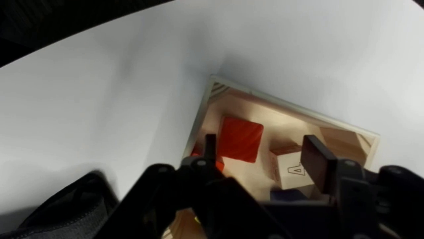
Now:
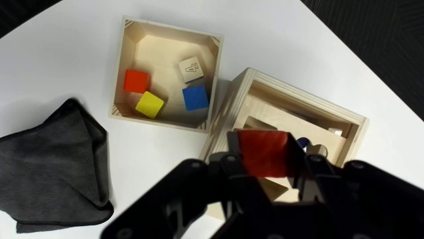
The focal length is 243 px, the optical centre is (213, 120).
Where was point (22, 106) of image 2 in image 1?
[20, 170]
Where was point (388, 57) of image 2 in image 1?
out of view
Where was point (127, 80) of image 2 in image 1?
hidden
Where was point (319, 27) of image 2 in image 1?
out of view
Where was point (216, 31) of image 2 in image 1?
[335, 105]
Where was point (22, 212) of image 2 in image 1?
out of view
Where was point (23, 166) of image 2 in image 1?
out of view
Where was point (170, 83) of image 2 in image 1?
[249, 173]
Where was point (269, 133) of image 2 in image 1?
moved
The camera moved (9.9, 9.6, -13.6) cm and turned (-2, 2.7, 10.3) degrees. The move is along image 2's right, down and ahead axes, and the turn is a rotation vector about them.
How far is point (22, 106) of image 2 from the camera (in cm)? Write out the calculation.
In image 1: (20, 170)
Lens distortion: small
Corrected for the turn = (20, 170) rotated by (2, -2.7, -10.3) degrees = (14, 199)
Parallax in y = 199 − 106 = 93 px
Pixels from centre = 199 − 120 = 79 px
Depth = (focal length × move down − pixels from centre × move ahead) / parallax = (243 × 9.6 − 79 × (-13.6)) / 93 = (2332.8 − (-1074.4)) / 93 = 3407.2 / 93 = 36.6 cm
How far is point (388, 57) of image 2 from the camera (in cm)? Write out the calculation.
In image 1: out of view, so can't triangulate
Depth by eye ≈ 125.7 cm
